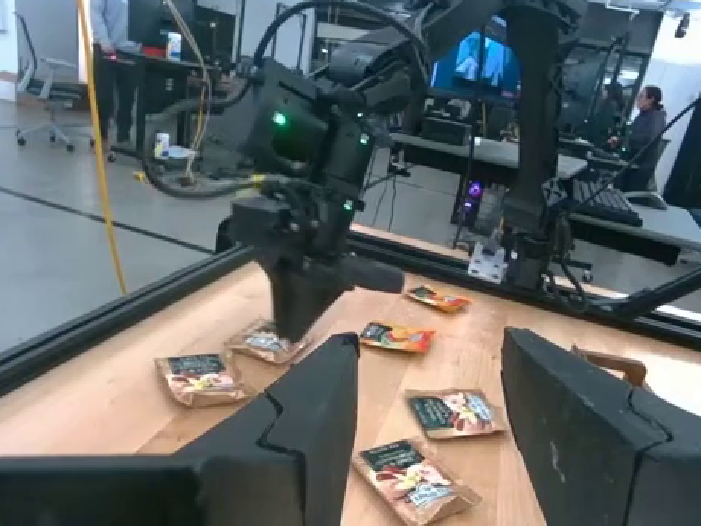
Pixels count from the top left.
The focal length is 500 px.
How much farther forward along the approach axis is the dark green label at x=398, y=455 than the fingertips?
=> 189 mm
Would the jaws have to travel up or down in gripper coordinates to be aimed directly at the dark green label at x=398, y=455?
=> down
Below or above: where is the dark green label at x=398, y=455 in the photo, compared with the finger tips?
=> below
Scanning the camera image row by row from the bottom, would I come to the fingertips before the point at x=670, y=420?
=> no
